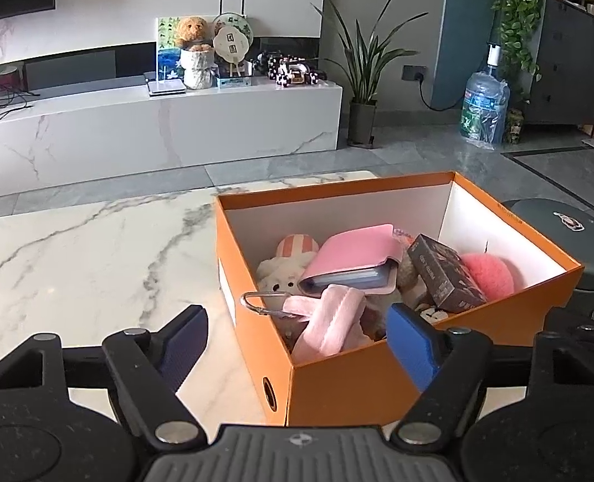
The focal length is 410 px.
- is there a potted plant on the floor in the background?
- Yes, there is.
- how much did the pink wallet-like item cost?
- I can't tell its price from a photo.
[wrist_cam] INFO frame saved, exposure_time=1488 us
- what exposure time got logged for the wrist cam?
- The logged exposure time was 1488 us.
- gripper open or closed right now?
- It's open, with a wide gap between the blue-padded fingers.
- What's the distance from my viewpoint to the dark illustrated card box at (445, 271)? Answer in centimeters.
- The dark illustrated card box at (445, 271) sits 35 centimetres from the camera.
